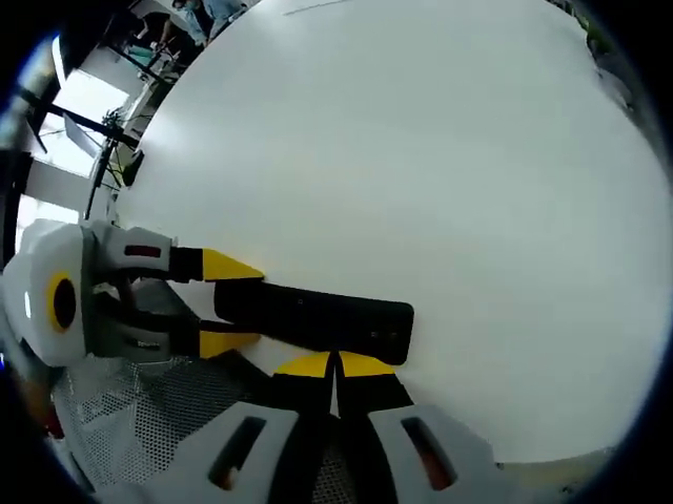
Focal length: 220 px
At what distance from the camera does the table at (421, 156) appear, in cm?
13.7 cm.
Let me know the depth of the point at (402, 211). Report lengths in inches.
5.4 in.
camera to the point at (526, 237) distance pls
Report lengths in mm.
105 mm.
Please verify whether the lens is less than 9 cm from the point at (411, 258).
No.
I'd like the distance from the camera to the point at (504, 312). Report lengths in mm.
106 mm.
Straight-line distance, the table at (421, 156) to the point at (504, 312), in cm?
11.8 cm.
